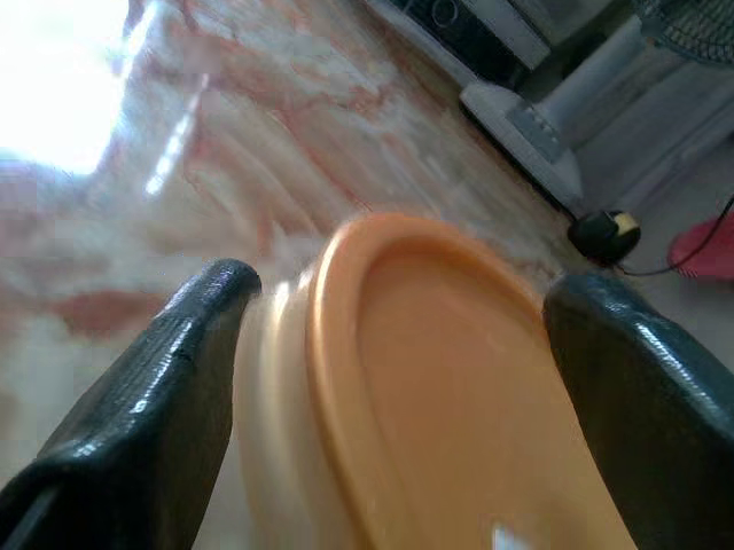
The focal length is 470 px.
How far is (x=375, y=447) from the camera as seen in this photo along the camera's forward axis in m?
0.083

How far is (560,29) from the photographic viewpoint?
3.126ft

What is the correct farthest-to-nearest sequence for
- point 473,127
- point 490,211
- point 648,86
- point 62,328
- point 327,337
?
point 648,86
point 473,127
point 490,211
point 62,328
point 327,337

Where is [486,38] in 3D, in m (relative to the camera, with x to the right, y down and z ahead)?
(0.236, -0.479, 0.943)

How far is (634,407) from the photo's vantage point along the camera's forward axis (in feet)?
0.236

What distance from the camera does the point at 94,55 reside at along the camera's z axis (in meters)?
0.184

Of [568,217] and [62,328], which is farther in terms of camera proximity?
[568,217]

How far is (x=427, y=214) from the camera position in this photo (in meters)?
0.311

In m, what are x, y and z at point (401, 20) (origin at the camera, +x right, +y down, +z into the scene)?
(0.055, -0.453, 0.826)

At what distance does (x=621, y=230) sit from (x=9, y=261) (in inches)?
25.24

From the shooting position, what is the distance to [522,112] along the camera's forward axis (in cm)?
65.7

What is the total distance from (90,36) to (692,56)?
710 mm

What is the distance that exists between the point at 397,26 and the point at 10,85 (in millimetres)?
745

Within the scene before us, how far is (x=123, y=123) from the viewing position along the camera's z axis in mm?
169

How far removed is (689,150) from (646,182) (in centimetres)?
8.0

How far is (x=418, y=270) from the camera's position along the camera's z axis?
0.503 ft

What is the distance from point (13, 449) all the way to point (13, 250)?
0.173 feet

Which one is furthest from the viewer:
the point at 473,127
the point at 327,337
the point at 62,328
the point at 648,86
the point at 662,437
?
the point at 648,86

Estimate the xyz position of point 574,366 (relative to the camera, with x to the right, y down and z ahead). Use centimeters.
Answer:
(4.0, 1.8, 9.1)

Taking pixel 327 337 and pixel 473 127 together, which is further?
pixel 473 127

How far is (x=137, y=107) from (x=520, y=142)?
1.832 ft

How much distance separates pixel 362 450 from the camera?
80 millimetres
